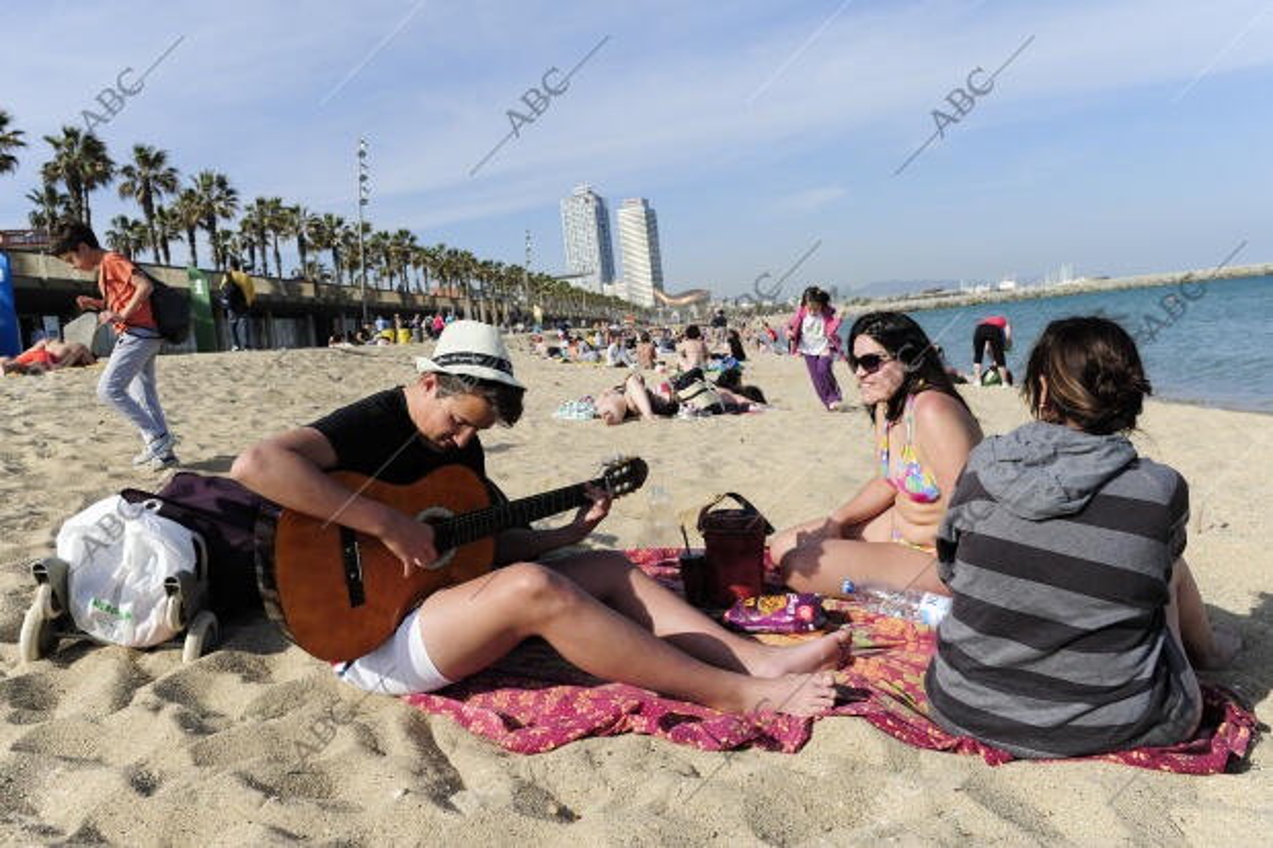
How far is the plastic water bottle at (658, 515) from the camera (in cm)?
459.4
